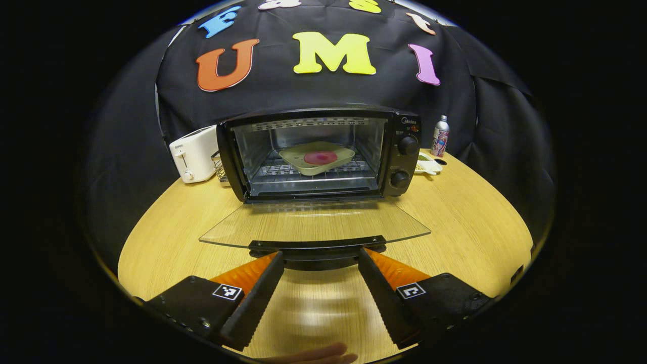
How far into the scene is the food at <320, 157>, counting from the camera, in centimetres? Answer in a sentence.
The camera is separated from the food at <320, 157> by 33.9 centimeters.
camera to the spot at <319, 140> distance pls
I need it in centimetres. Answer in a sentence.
The distance from the camera to the spot at <319, 140> is 44.9 centimeters.
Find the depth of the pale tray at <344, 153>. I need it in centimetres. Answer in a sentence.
The range from the camera to the pale tray at <344, 153> is 35.3 centimeters.
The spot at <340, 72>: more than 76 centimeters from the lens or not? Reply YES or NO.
NO
